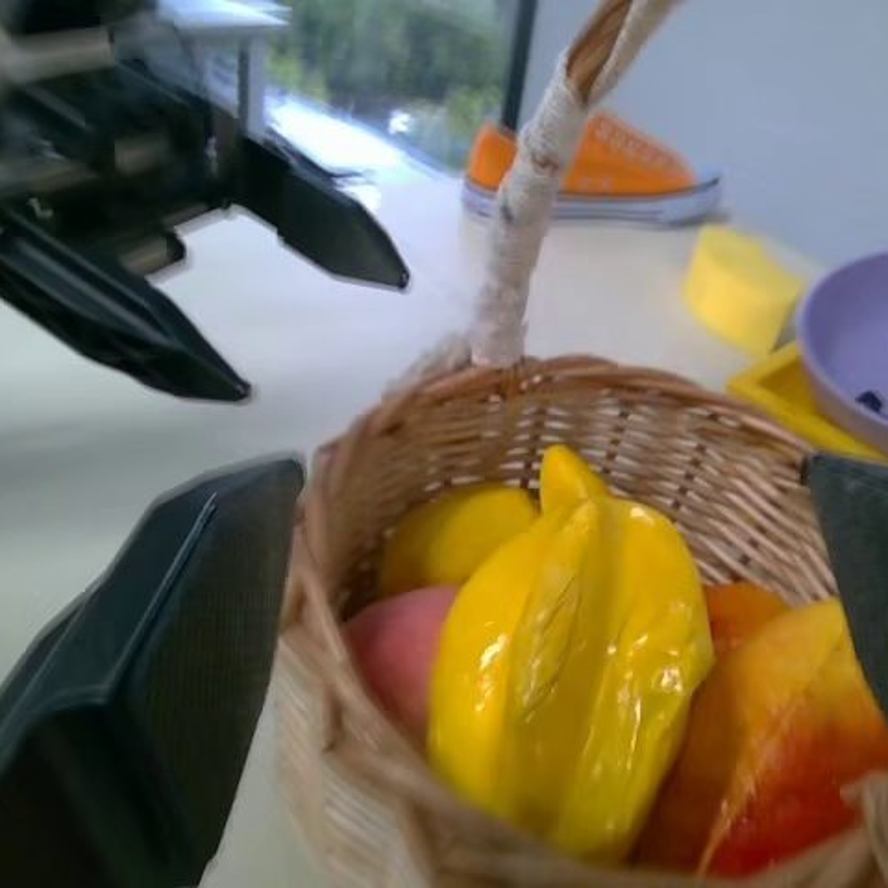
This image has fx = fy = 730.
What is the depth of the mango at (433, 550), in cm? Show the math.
Actual size ≈ 6.3 cm
Edges: (382, 595), (506, 487)
Size in pixels = √((506 - 382)² + (595 - 487)²) = 164 px
Depth = focal length × actual size / size in pixels = 730 × 6.3 / 164 = 28.0 cm
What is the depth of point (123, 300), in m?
0.18
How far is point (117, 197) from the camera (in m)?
0.20
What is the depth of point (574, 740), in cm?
17.7
